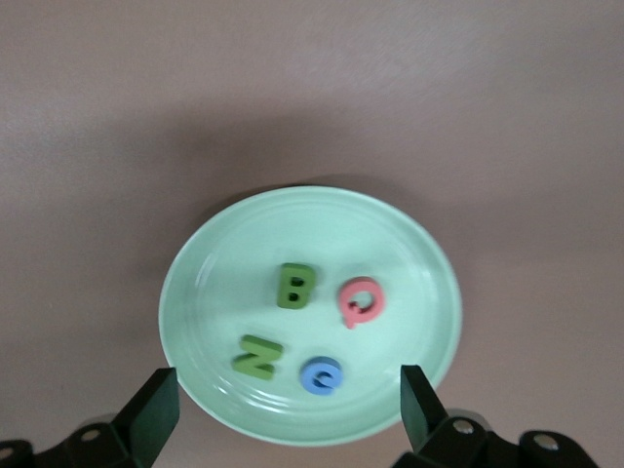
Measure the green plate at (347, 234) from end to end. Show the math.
Physical size: about 19.6 cm
Opposite edges: (160, 316), (460, 316)
Size in the image = 460 - 160 = 300 px
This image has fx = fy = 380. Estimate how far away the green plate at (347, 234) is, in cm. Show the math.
Depth = focal length * physical size / size in the image = 380 * 19.6 / 300 = 24.8 cm
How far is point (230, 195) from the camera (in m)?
0.244
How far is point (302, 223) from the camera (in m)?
0.246
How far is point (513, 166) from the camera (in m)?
0.242
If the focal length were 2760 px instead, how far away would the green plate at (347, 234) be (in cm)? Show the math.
Depth = focal length * physical size / size in the image = 2760 * 19.6 / 300 = 180.3 cm
